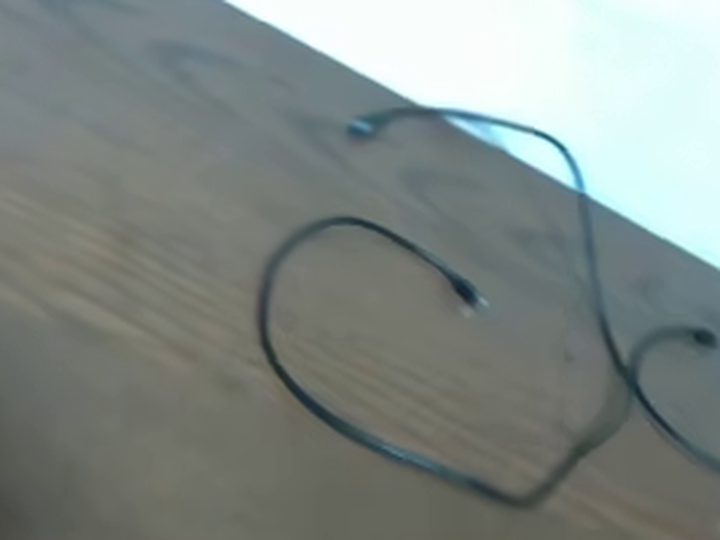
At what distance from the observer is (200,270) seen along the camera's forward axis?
19.01 inches

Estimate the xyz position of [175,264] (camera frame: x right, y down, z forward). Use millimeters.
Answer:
(-102, -3, 475)

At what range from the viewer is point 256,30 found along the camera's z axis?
2.130 ft

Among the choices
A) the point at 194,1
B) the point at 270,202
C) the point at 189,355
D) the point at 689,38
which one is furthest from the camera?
the point at 689,38

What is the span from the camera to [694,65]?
74.0 cm

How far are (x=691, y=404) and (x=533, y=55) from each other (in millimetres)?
298

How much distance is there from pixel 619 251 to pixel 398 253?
257 millimetres

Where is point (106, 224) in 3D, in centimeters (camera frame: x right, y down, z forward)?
(-13.8, -2.5, 46.3)

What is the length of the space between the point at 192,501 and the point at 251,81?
0.321 m

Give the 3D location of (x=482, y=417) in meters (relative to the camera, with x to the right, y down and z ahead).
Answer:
(0.074, 0.092, 0.549)

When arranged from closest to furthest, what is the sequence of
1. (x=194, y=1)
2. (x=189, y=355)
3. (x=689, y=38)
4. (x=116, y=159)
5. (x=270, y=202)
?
(x=189, y=355) → (x=116, y=159) → (x=270, y=202) → (x=194, y=1) → (x=689, y=38)

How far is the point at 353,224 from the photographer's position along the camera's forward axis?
0.585 meters

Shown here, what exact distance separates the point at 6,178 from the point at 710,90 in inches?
22.40

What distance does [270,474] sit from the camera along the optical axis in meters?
0.432

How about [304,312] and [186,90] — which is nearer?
[304,312]

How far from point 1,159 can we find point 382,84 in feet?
1.156

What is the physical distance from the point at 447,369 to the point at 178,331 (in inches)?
7.26

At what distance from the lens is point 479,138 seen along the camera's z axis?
74.6cm

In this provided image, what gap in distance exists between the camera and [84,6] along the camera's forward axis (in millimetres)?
555

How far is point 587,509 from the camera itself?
1.825 feet

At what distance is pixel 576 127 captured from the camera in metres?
0.783

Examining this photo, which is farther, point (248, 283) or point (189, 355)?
point (248, 283)

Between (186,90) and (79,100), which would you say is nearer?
(79,100)
